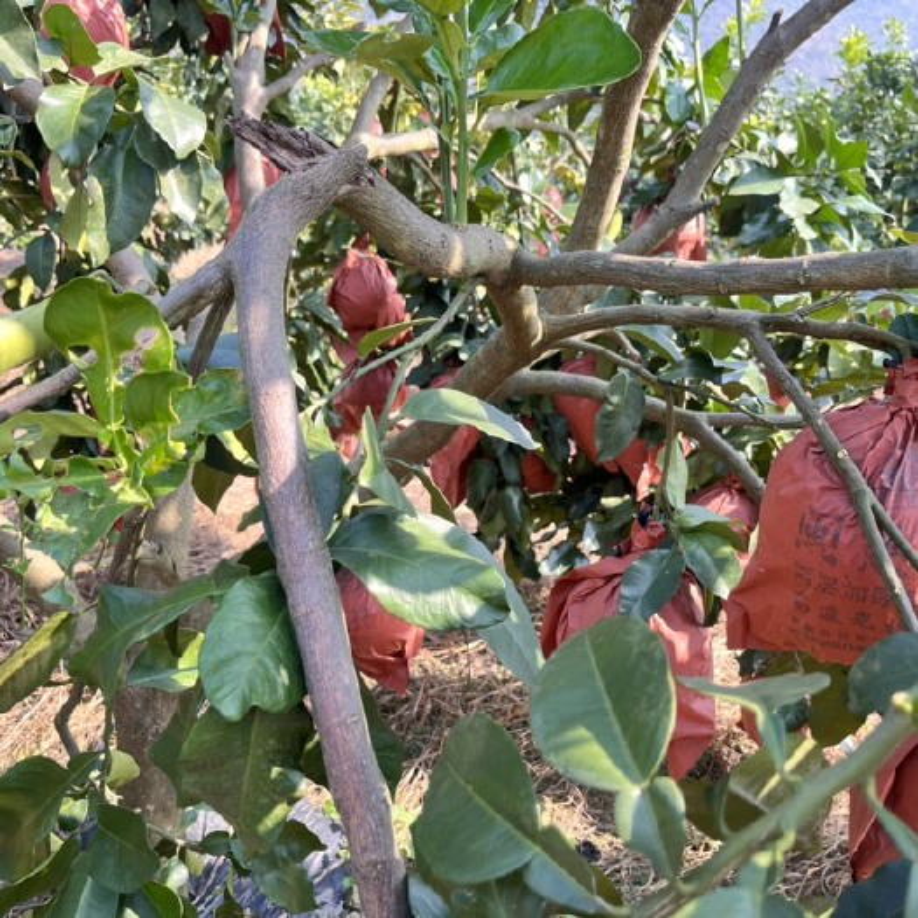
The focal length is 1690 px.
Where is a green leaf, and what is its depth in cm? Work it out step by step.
Position in the image: (422, 570)
Edges: (338, 528), (507, 611)
Span in the image = sqrt((507 - 338)^2 + (611 - 528)^2) = 188 px
Real span ≈ 13.1 cm
Depth = focal length * real span / span in the image = 1690 * 13.1 / 188 = 117.8 cm
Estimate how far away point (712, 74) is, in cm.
313.8
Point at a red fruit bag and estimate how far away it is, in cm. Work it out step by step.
Position in the image: (668, 623)
Edges: (593, 565), (712, 740)
Span in the image = sqrt((712 - 593)^2 + (740 - 565)^2) = 212 px
Real span ≈ 28.2 cm
Depth = focal length * real span / span in the image = 1690 * 28.2 / 212 = 224.8 cm
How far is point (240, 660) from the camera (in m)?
1.098
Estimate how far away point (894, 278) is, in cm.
141.7
